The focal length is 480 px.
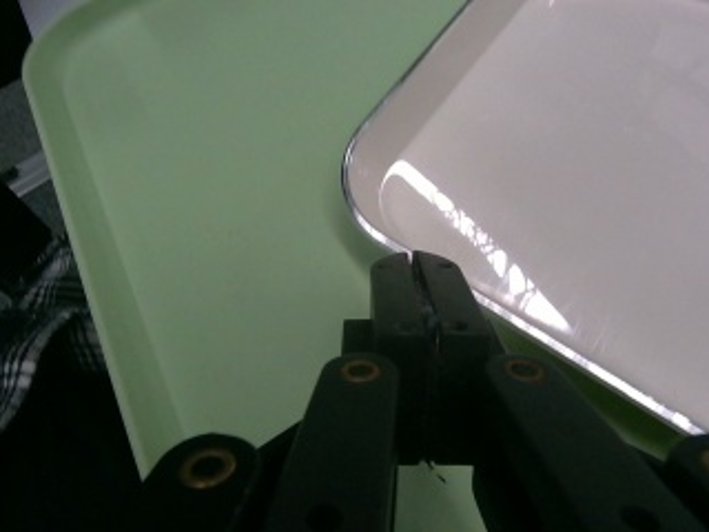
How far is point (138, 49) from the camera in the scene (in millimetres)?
227

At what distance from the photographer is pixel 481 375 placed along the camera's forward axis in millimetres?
72

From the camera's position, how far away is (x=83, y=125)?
21.3 cm

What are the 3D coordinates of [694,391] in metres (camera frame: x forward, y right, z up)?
(0.122, 0.089, -0.033)

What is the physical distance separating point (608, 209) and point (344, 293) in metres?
0.087

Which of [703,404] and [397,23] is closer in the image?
[703,404]

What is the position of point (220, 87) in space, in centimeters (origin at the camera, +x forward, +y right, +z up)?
(20.6, -5.7, 7.6)

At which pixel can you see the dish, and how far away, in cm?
[652,200], 14.5 cm

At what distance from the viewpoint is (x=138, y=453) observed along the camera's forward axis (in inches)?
5.24

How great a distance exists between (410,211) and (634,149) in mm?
75

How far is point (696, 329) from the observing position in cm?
12.7

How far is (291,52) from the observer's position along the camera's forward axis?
206 millimetres

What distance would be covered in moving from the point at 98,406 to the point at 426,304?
173 millimetres

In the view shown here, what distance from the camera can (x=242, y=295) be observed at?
0.534 ft

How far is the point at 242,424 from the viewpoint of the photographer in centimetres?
14.5

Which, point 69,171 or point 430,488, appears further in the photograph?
point 69,171

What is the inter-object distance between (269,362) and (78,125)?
0.146 meters
